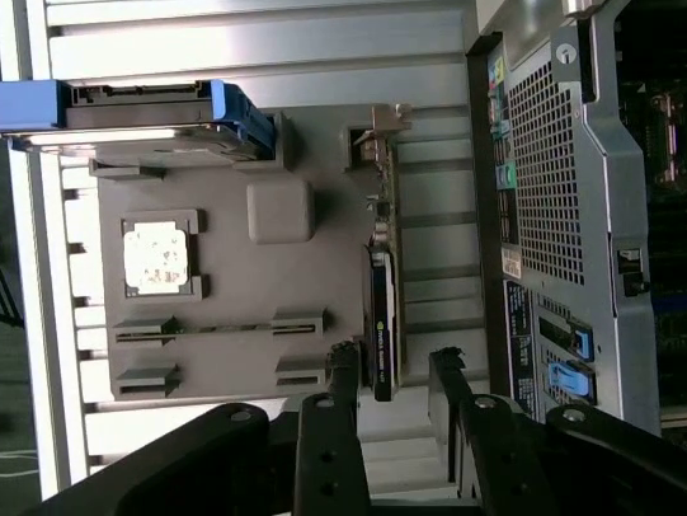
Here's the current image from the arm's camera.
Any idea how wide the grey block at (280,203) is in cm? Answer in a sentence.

That'd be about 2.9 cm.

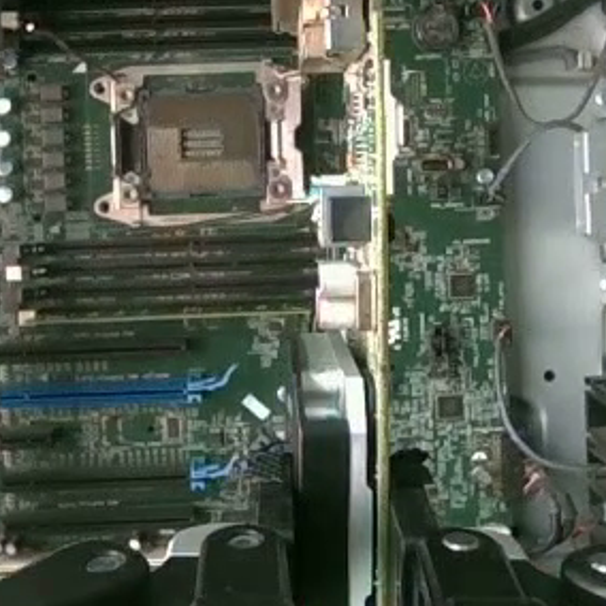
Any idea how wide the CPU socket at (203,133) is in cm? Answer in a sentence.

That'd be about 8.6 cm.

